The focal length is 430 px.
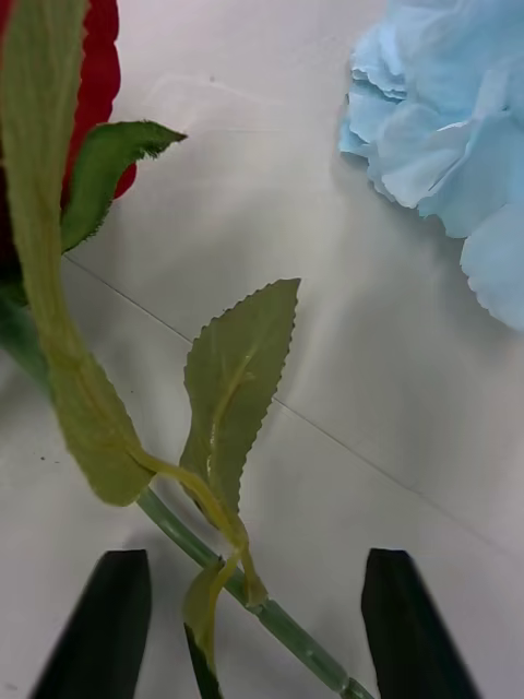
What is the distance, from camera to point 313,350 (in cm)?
13.1

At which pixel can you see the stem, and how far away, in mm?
(263,613), 116 mm

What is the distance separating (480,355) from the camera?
0.484 ft

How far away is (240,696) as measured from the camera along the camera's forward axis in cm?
11.3

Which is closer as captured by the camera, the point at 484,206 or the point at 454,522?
the point at 484,206

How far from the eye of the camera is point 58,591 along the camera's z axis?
0.10 m

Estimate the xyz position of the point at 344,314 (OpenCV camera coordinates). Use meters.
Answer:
(0.027, -0.011, 0.135)

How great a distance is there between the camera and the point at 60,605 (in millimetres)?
104

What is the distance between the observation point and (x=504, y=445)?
14.6cm

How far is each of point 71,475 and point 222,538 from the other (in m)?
0.04

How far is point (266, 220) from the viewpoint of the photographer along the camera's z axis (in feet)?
0.43

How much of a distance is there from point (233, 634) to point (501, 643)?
0.293 ft

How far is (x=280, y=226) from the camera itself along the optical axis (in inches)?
5.24

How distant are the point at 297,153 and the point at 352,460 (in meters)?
0.10

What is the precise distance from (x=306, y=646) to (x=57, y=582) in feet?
0.23

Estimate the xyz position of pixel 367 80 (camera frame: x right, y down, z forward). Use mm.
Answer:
(33, -84, 132)

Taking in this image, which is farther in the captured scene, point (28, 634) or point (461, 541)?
point (461, 541)
